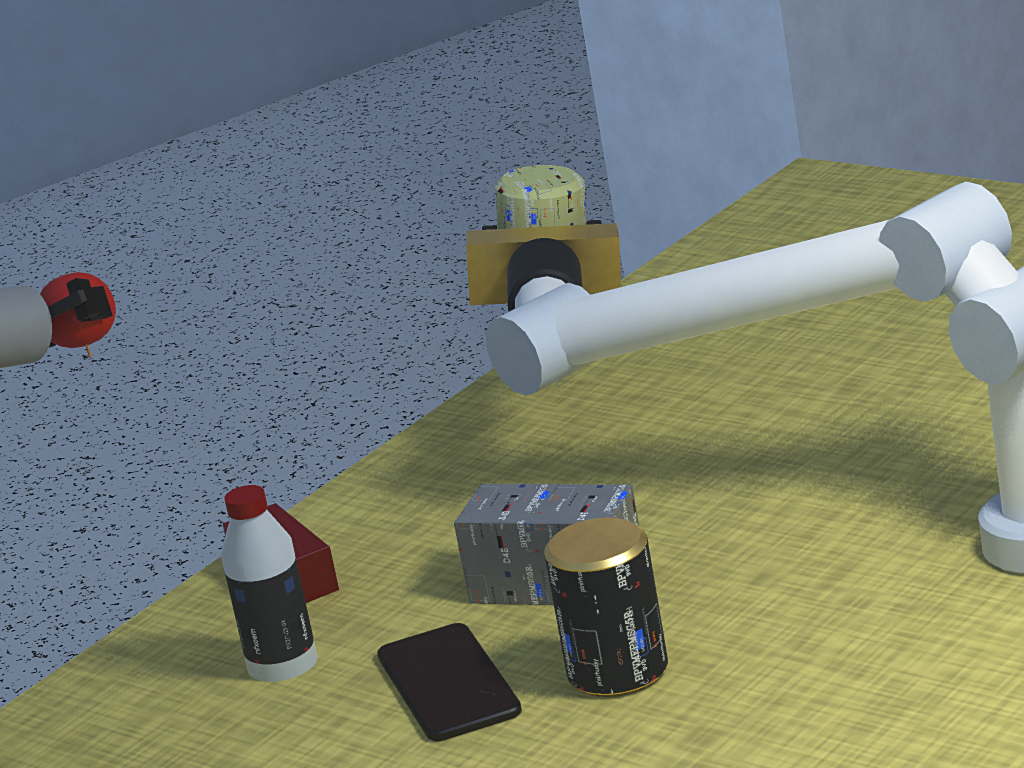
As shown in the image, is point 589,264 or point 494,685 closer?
point 494,685

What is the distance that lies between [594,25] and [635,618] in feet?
4.955

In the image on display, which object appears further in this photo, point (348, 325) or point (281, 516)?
point (348, 325)

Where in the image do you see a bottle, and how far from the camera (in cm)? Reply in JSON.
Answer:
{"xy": [265, 589], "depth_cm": 238.0}

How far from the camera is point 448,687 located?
234.5 centimetres

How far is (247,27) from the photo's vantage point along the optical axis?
5.944m

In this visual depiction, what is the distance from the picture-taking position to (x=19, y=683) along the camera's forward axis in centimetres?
413.8

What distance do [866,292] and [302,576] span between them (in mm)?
494

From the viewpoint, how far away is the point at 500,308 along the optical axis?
4969 mm

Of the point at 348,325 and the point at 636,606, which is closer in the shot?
the point at 636,606

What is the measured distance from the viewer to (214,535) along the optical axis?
4.427 m

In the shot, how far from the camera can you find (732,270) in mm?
2410

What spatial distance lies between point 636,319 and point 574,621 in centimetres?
27.3

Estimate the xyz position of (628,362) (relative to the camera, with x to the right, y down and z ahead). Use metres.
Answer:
(0.102, -0.019, 2.820)

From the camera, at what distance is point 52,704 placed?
243.8 centimetres

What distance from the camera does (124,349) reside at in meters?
5.071

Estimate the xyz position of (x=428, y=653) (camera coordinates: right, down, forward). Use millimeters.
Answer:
(-62, 200, 2395)

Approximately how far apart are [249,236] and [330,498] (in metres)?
2.781
